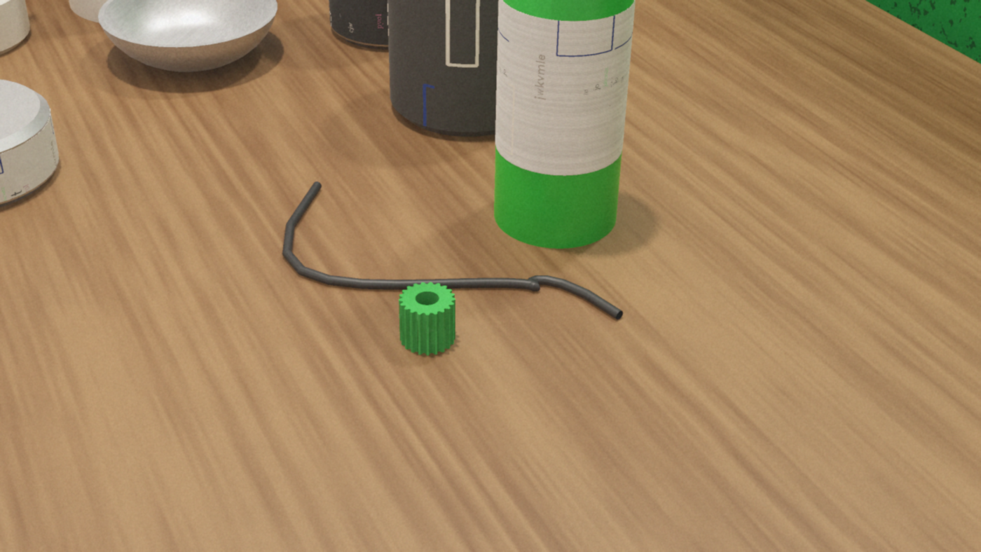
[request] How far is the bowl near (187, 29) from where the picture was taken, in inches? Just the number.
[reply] 31.7
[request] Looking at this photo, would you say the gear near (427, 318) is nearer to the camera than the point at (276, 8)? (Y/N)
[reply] Y
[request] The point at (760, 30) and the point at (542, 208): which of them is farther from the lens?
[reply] point at (760, 30)
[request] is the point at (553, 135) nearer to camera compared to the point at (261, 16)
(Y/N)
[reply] Y
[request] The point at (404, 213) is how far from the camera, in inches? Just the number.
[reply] 25.3
